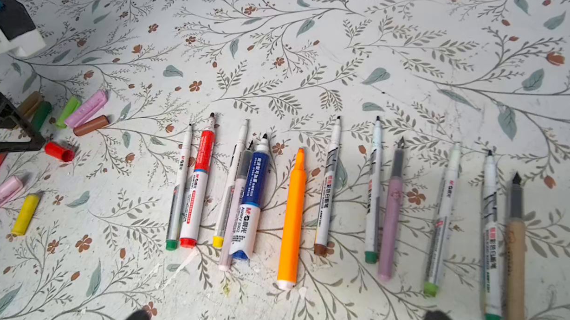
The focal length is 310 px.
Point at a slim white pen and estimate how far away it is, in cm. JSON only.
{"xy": [322, 235], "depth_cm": 26.7}
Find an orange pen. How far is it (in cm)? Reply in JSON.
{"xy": [288, 268], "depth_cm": 25.6}
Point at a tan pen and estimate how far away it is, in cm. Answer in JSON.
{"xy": [514, 223], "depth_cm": 24.2}
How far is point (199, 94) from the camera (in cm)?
38.1
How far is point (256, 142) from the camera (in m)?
0.34
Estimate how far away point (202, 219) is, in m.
0.31
